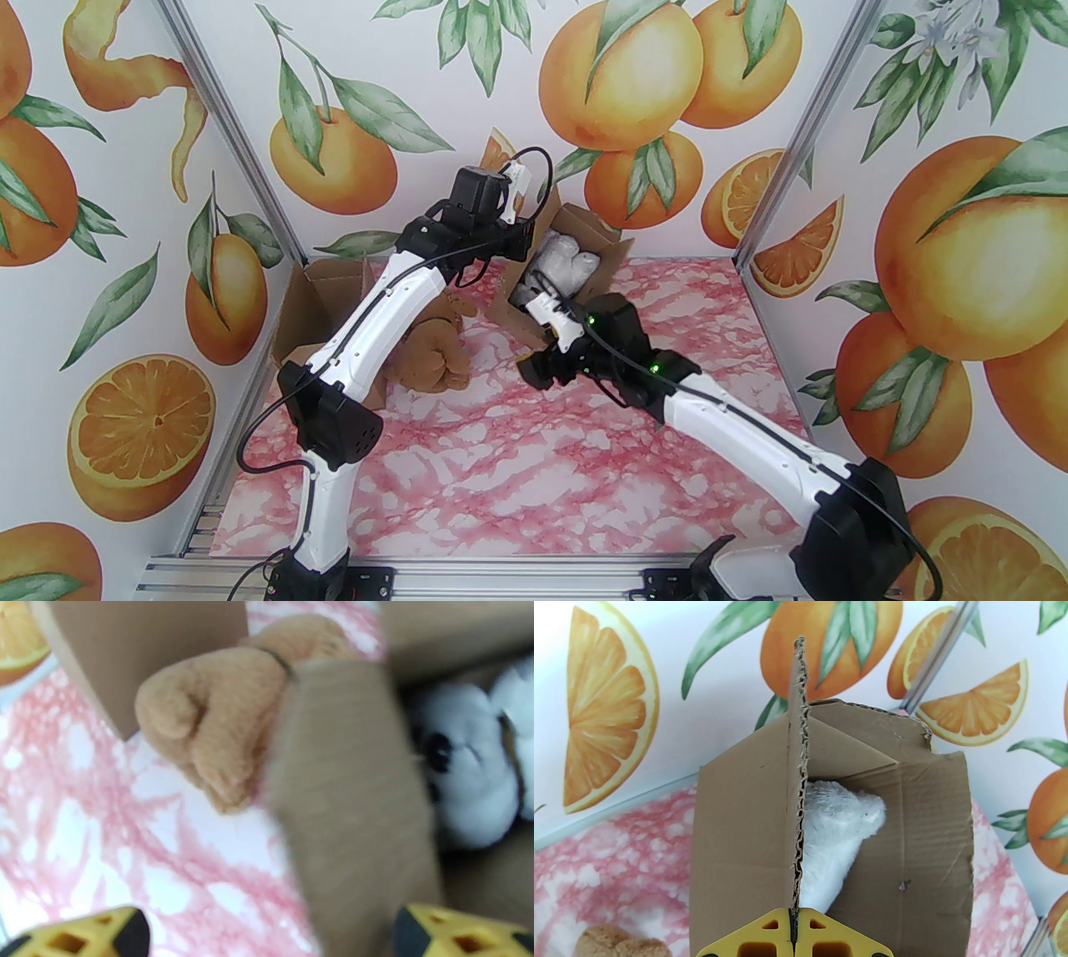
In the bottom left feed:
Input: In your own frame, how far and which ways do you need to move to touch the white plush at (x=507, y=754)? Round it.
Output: right 13cm, up 1cm, forward 9cm
